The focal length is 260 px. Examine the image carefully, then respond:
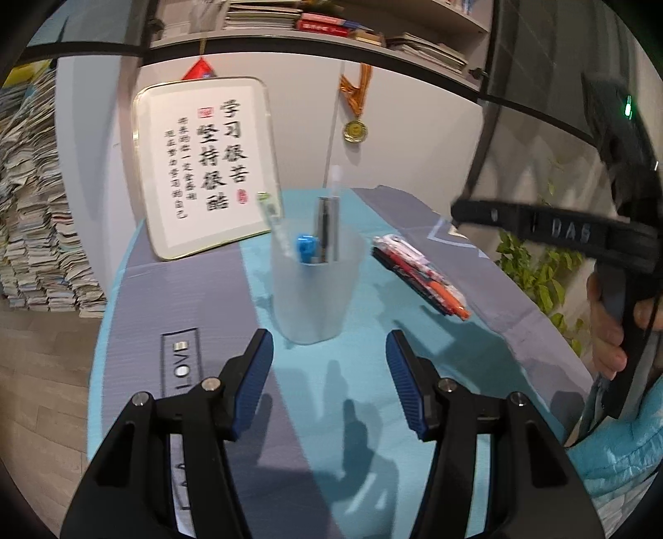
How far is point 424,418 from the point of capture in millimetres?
64

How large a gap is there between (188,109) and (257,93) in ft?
0.34

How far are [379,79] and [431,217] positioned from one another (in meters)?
0.40

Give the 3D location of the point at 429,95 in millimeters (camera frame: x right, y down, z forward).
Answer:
(282, -514, 573)

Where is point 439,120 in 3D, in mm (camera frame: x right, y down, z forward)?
(329, -463, 634)

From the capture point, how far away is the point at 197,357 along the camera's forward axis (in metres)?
0.19

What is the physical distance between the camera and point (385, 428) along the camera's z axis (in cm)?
16.8

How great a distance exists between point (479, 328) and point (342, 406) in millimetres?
193

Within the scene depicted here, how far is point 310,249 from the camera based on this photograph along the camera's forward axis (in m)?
0.16

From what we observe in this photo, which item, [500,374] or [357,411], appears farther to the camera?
[500,374]

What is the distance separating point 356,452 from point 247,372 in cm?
12.8

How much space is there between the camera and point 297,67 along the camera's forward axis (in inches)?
17.92

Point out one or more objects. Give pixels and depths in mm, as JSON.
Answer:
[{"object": "medal", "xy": [354, 131], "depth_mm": 592}, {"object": "blue-grey tablecloth", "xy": [339, 398], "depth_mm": 186}, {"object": "blue cap", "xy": [306, 247], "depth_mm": 160}, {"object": "green plant", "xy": [538, 273], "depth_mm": 543}, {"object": "framed calligraphy board", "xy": [203, 166], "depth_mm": 274}, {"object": "frosted plastic pen cup", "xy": [312, 285], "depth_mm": 176}]

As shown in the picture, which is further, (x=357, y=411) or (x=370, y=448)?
(x=357, y=411)

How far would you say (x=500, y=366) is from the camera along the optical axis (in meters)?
0.22

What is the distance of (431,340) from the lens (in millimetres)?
246

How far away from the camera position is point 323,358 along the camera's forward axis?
0.21m

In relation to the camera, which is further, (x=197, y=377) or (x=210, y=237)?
(x=210, y=237)
